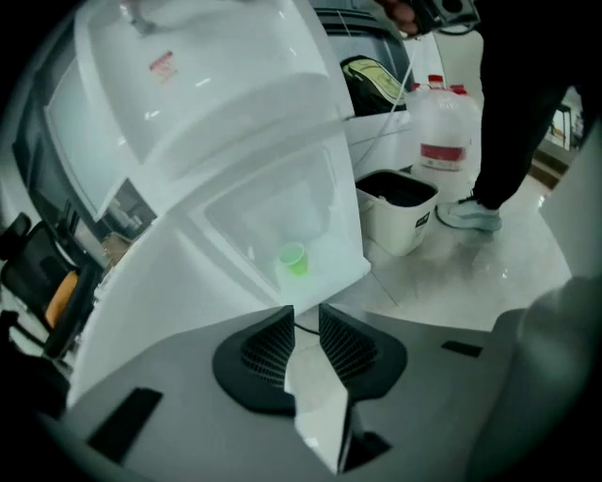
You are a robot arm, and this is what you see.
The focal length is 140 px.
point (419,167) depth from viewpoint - 53 centimeters
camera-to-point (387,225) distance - 40 centimeters
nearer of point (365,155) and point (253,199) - Point (253,199)
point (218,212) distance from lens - 23 centimeters
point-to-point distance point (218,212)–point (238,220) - 4 centimeters
